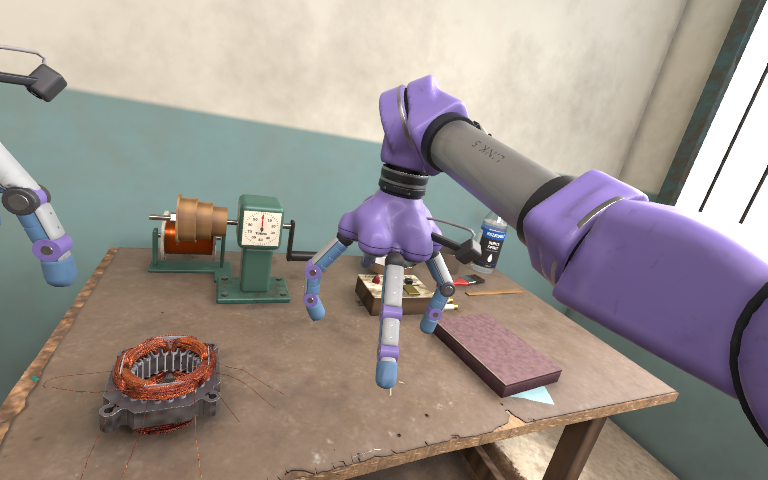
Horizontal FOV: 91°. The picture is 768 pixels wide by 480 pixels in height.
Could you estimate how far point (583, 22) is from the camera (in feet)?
3.766

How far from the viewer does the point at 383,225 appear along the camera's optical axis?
43.8 cm

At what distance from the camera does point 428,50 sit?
1.002 metres

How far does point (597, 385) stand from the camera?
0.708m

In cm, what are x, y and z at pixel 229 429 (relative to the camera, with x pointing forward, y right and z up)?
(46.1, -18.9, -23.2)

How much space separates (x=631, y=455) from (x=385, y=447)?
124.4 centimetres

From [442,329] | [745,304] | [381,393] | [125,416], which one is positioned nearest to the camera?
[745,304]

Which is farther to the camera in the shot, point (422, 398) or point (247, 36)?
point (247, 36)

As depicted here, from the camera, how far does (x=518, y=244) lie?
1383 mm

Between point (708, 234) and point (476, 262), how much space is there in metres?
1.003

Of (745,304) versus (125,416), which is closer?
(745,304)

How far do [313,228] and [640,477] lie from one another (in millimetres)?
1287

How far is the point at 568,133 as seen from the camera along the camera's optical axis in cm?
128.2

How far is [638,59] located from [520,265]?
0.806m

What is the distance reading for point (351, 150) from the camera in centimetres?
102.1

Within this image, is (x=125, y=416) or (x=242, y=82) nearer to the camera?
(x=125, y=416)

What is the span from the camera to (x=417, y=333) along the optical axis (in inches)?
29.81

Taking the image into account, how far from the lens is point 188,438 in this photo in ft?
1.439

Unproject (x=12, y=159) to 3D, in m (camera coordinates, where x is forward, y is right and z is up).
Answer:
(0.285, -0.282, 0.061)

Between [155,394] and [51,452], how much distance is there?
112 millimetres

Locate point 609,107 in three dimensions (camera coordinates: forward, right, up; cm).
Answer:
(130.9, 78.5, 46.1)

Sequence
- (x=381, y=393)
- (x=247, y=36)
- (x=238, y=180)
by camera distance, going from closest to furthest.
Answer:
(x=381, y=393)
(x=247, y=36)
(x=238, y=180)

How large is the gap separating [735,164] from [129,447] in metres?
1.573
